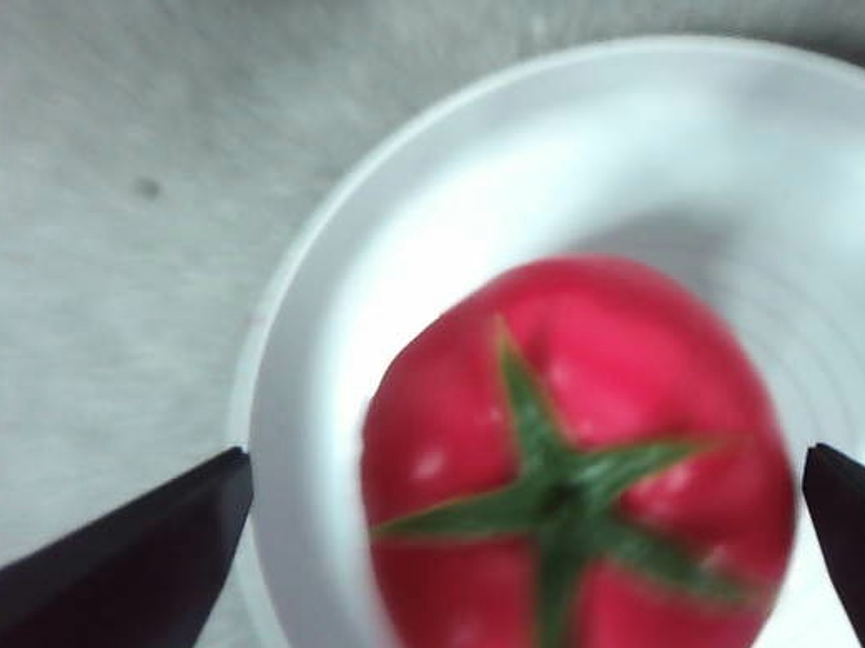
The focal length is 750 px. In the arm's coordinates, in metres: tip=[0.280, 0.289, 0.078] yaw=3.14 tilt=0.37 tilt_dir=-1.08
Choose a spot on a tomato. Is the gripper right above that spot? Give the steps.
Tomato: at (579, 477)
Going straight down, the gripper lands at: (533, 469)
Offset right in the picture ~ 0.010 m
Offset up in the picture ~ 0.006 m
Picture right, in the arm's axes = (cos(yaw), sin(yaw)) = (cos(3.14), sin(3.14)) = (-1.000, 0.002)
Picture up, in the arm's axes = (-sin(yaw), cos(yaw)) = (-0.002, -1.000)
Move = offset right * picture right + offset up * picture up = 0.010 * (-1.000, 0.002) + 0.006 * (-0.002, -1.000) = (-0.010, -0.006) m
Goal = tip + move = (0.280, 0.289) + (-0.010, -0.006) = (0.270, 0.283) m
Distance to move = sqrt((-0.010)**2 + (-0.006)**2) = 0.012 m
Lined up (within 0.02 m)? 0.012 < 0.02, so yes
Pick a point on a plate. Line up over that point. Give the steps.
Plate: at (481, 178)
Going straight down, the gripper lands at: (533, 469)
Offset right in the picture ~ -0.019 m
Offset up in the picture ~ 0.052 m
Picture right, in the arm's axes = (cos(yaw), sin(yaw)) = (cos(3.14), sin(3.14)) = (-1.000, 0.002)
Picture up, in the arm's axes = (-sin(yaw), cos(yaw)) = (-0.002, -1.000)
Move = offset right * picture right + offset up * picture up = -0.019 * (-1.000, 0.002) + 0.052 * (-0.002, -1.000) = (0.019, -0.052) m
Goal = tip + move = (0.280, 0.289) + (0.019, -0.052) = (0.299, 0.237) m
Distance to move = sqrt(0.019**2 + (-0.052)**2) = 0.055 m
Already lined up (within 0.02 m)? 0.055 >= 0.02, so no
